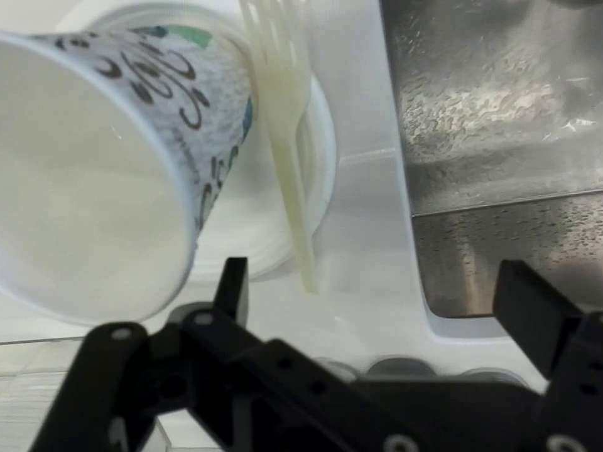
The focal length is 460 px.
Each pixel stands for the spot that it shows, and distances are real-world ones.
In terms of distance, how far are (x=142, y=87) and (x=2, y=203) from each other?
0.062 meters

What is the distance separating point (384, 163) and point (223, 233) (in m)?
0.092

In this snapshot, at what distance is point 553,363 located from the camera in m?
0.129

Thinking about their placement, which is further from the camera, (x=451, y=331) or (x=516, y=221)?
(x=516, y=221)

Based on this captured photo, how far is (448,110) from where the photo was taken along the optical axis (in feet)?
1.224

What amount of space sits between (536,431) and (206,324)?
0.235 ft

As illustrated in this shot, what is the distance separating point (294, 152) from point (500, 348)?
0.529 feet

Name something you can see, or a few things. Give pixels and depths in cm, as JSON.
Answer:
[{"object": "plate", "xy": [321, 154], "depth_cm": 21.5}, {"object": "cup", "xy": [65, 176], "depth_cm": 14.1}]

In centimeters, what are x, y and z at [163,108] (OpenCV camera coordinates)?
(-3.7, -3.1, 12.1)

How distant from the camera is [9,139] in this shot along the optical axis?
125 millimetres

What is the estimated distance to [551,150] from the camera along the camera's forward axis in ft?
1.231

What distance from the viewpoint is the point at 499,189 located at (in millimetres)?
394

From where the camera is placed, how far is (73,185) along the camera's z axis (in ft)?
0.470

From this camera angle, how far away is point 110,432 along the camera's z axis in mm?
78

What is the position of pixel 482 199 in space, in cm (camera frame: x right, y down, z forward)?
(15.3, -2.3, 40.0)

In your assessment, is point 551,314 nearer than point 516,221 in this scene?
Yes

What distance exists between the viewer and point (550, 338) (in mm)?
131

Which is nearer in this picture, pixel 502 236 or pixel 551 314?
pixel 551 314
